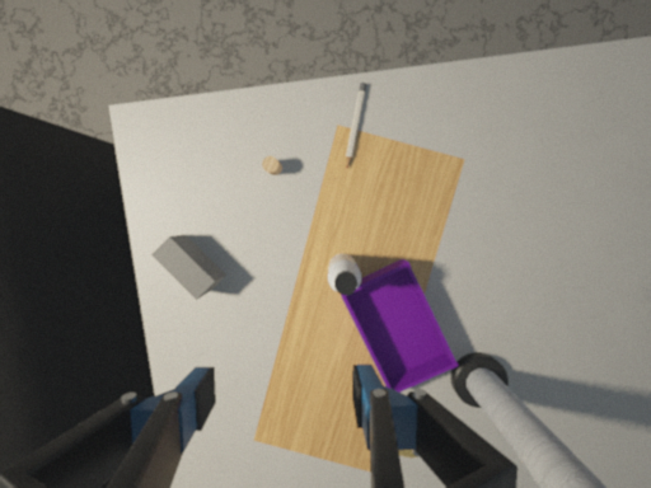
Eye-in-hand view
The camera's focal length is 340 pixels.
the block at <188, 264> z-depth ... 520 millimeters
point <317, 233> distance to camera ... 571 millimeters
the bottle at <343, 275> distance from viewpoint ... 433 millimeters
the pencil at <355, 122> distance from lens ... 545 millimeters
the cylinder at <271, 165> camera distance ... 525 millimeters
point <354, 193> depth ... 564 millimeters
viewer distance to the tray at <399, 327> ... 578 millimeters
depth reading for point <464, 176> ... 558 millimeters
